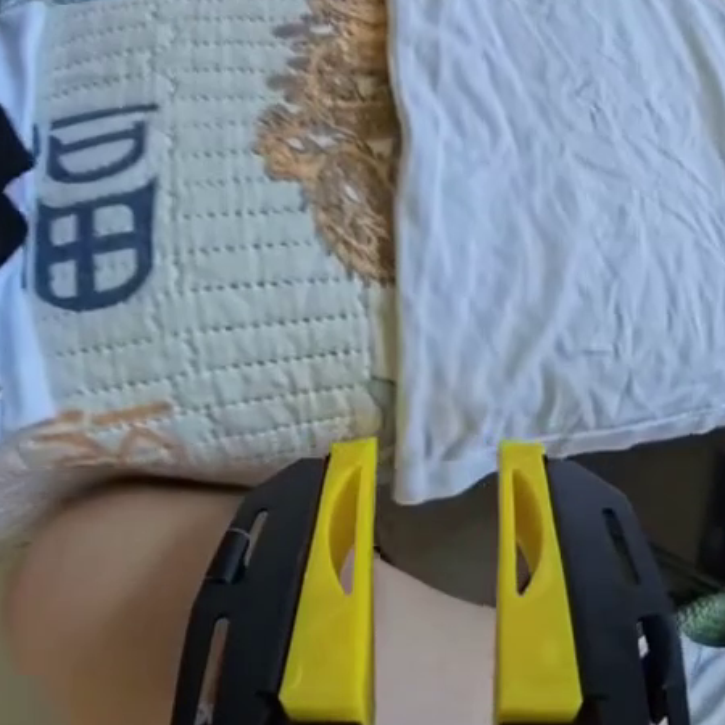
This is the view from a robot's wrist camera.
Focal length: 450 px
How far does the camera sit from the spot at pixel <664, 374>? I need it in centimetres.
22.0cm
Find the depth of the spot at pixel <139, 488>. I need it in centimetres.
16.4cm
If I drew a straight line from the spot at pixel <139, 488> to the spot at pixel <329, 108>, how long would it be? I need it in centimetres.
16.7cm
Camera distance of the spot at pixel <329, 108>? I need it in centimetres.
17.3cm
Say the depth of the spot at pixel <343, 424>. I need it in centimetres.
17.3cm
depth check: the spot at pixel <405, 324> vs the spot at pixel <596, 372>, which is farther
The spot at pixel <596, 372>
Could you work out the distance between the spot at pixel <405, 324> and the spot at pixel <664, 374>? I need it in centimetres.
16.3cm
